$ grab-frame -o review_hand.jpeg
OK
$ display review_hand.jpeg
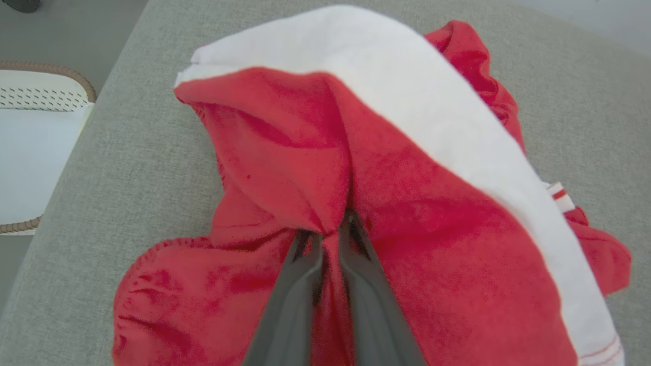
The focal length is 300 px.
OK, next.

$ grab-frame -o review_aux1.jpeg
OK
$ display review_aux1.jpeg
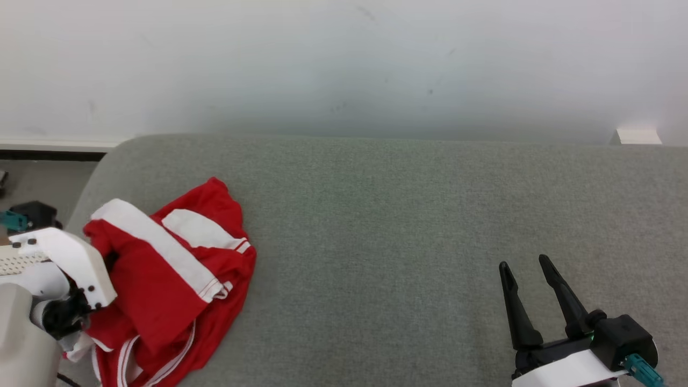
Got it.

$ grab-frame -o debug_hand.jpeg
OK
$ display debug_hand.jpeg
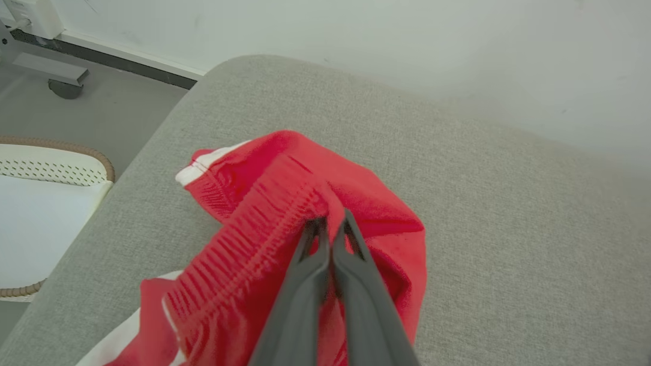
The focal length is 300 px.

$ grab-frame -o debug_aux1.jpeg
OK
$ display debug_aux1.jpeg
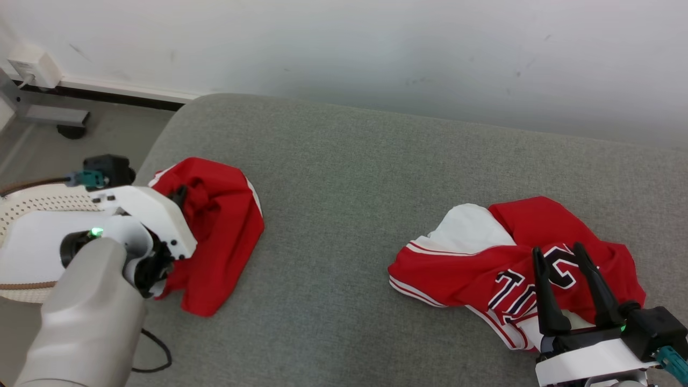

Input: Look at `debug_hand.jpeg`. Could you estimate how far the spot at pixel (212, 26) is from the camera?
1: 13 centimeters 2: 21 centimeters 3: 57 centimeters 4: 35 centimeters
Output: 3: 57 centimeters
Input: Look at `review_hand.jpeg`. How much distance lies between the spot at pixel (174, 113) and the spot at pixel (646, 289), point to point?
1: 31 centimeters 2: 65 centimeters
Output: 1: 31 centimeters
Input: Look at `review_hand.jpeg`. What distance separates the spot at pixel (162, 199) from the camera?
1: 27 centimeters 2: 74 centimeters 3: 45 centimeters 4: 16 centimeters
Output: 4: 16 centimeters
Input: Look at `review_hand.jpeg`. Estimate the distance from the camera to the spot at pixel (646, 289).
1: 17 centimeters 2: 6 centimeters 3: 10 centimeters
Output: 1: 17 centimeters
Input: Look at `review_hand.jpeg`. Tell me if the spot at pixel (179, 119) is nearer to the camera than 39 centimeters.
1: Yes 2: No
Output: 1: Yes
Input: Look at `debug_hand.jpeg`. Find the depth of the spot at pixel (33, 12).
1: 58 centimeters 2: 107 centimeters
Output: 1: 58 centimeters
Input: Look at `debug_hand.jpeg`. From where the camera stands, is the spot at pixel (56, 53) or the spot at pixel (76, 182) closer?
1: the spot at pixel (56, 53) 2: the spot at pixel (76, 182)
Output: 2: the spot at pixel (76, 182)
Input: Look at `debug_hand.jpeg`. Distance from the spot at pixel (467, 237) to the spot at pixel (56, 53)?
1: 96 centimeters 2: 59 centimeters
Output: 1: 96 centimeters
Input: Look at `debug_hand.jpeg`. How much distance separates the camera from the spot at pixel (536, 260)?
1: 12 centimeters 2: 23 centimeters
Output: 2: 23 centimeters
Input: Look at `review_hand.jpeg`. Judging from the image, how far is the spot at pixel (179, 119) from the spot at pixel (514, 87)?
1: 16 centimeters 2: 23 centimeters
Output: 2: 23 centimeters
